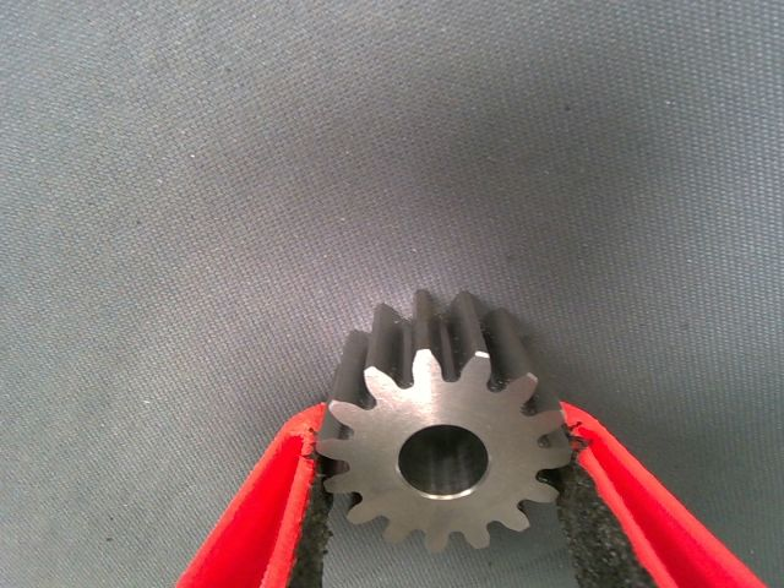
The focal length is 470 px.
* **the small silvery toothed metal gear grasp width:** 4.0cm
